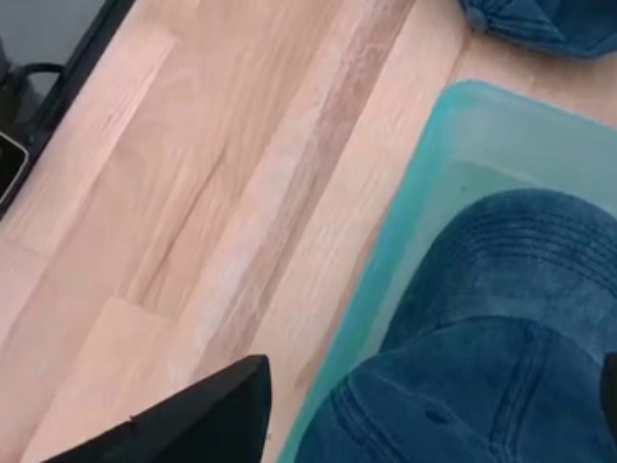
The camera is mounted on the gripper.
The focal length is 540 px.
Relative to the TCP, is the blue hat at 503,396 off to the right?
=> yes
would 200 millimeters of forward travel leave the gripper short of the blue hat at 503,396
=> no
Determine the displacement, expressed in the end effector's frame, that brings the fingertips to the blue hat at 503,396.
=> right 44 millimeters, down 74 millimeters, forward 110 millimeters
